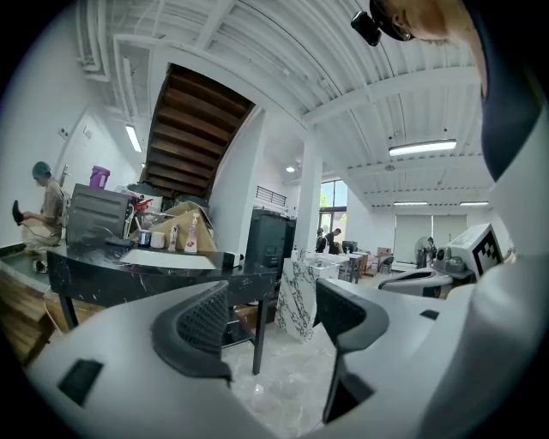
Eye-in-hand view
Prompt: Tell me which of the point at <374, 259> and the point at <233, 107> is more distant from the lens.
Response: The point at <374, 259>

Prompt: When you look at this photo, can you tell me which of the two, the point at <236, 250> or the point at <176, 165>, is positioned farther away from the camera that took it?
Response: The point at <176, 165>

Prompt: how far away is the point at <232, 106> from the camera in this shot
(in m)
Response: ~1.43 meters

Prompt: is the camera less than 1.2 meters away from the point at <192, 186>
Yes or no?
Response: No

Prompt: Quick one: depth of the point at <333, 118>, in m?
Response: ~1.63 meters

